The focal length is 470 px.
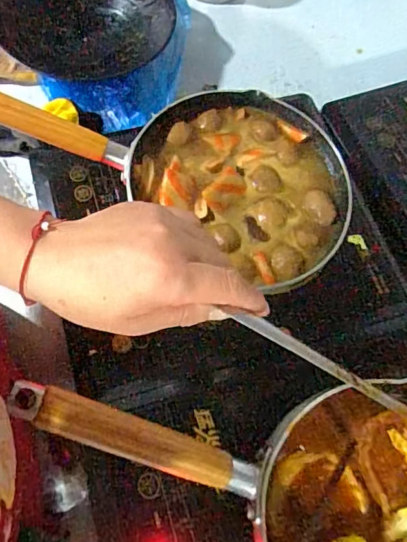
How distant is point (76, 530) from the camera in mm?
426

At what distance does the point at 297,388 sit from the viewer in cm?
42.9

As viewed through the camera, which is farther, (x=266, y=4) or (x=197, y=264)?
(x=266, y=4)

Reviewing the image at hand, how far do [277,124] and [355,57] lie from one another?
302mm

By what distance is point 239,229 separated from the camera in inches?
16.73

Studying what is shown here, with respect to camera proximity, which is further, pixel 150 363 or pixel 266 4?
pixel 266 4

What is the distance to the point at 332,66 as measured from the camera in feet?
2.155

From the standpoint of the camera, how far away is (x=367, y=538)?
15.52 inches

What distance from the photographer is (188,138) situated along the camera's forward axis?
44.4cm

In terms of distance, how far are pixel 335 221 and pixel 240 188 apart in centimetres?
8.9

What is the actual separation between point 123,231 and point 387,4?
0.690 meters

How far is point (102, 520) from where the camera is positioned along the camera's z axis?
423 mm

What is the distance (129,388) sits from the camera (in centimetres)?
43.8

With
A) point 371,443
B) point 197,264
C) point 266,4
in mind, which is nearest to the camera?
point 197,264

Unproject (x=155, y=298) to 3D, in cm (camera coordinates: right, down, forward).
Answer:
(-2.7, 1.3, 24.8)

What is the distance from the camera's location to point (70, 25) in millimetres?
591

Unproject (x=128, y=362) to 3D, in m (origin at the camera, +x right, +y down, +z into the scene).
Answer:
(-0.071, 0.081, 0.438)

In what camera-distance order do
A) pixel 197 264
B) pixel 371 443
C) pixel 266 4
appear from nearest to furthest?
1. pixel 197 264
2. pixel 371 443
3. pixel 266 4

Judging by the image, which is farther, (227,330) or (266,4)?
(266,4)

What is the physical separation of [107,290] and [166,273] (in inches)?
1.26

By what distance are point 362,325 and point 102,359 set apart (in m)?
0.253

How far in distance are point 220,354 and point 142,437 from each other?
0.130 metres

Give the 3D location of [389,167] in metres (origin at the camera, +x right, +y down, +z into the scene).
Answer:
(0.204, -0.120, 0.544)
